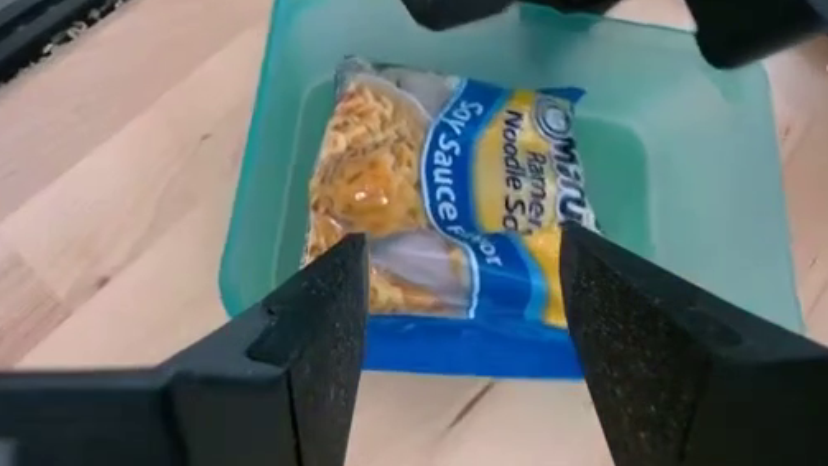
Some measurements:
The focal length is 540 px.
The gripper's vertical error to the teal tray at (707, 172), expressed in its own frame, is 38 millimeters down.
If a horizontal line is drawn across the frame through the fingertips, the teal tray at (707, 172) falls above it.
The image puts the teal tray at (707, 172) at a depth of 267 millimeters.
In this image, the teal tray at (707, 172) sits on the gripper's right.
